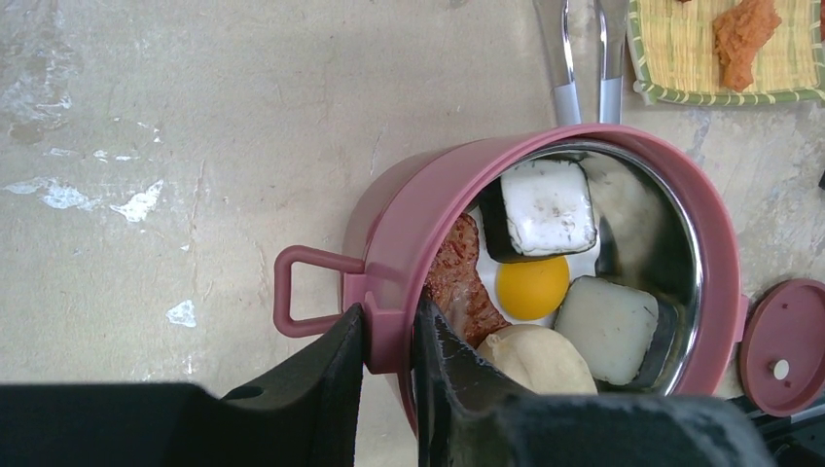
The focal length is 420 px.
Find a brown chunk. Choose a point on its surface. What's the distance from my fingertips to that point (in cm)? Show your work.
Where the fingertips would meet: pixel (396, 306), depth ≈ 14.8 cm
Brown chunk: pixel (746, 24), depth ≈ 31.9 cm
Ahead = object depth − fingertip depth = 31.9 − 14.8 = 17.1 cm
Right of the fingertips ≈ 26.0 cm
Down from the fingertips ≈ -18.8 cm
Total distance = √(ahead² + right² + down²) = √(17.1² + 26.0² + (-18.8)²) = 36.4 cm
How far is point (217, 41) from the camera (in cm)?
24.2
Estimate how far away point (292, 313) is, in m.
0.28
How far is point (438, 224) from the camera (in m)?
0.12
